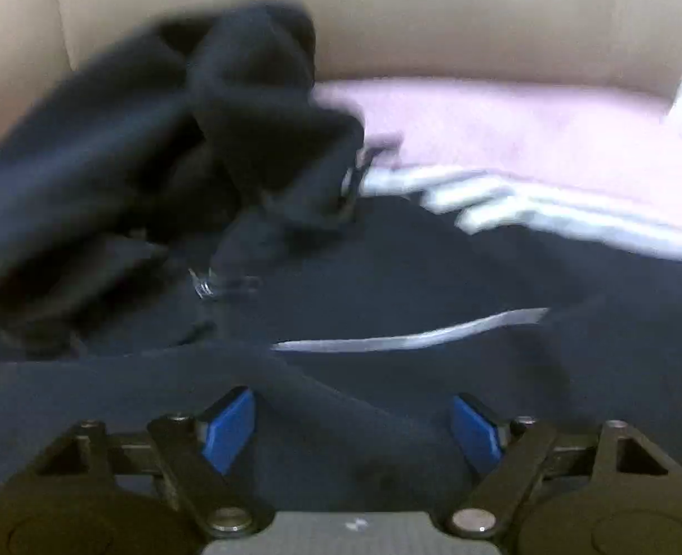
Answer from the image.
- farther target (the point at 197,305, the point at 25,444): The point at 197,305
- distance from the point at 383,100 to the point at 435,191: 13 centimetres
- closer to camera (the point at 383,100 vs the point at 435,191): The point at 435,191
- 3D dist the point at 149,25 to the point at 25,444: 24 centimetres
